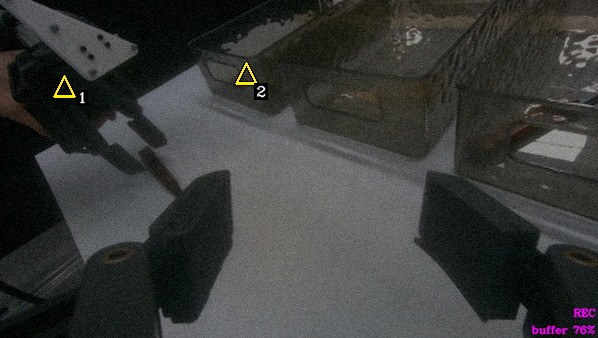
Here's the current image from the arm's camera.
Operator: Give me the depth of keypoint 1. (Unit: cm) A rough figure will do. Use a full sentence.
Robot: Keypoint 1 appears at a camera distance of 27 centimetres.
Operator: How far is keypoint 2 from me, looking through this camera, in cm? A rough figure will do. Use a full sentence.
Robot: The distance from the camera to keypoint 2 is 35 centimetres.
